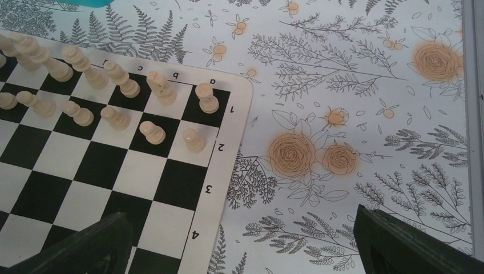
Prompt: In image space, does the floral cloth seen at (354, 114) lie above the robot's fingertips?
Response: Yes.

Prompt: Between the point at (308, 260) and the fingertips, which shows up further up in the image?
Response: In the image, the fingertips appear further up.

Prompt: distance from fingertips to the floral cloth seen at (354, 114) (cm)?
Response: 17.1 centimetres in a straight line.

